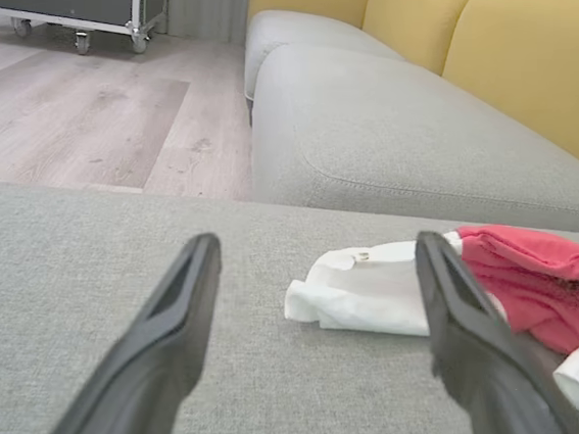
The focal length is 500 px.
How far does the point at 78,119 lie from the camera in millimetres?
1622

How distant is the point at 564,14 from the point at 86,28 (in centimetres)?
211.0

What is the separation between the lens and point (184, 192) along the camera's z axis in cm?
127.9

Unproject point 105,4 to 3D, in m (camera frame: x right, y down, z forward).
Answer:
(-0.858, -0.996, 2.347)

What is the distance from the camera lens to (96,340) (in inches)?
10.02

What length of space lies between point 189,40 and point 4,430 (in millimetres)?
3378

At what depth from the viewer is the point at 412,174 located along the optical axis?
65.8 centimetres

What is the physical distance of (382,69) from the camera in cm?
129.3

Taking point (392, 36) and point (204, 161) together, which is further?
point (392, 36)

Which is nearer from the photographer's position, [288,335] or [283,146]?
[288,335]

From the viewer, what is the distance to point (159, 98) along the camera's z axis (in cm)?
197.8

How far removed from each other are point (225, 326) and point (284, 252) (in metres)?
0.092

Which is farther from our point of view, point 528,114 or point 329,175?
point 528,114

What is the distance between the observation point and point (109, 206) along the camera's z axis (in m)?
0.388

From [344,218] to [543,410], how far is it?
0.360 meters

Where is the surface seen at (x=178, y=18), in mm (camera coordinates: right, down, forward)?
(-758, -1358, 3424)

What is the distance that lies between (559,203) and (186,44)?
9.450ft

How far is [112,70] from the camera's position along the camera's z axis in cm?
224.1

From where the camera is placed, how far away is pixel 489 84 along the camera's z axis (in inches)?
52.33

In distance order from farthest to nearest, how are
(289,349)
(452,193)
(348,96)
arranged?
(348,96) → (452,193) → (289,349)

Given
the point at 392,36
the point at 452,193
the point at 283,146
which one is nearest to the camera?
the point at 452,193

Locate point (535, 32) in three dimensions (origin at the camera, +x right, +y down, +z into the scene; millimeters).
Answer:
(591, -444, 1153)

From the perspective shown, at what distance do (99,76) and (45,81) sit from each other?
247mm
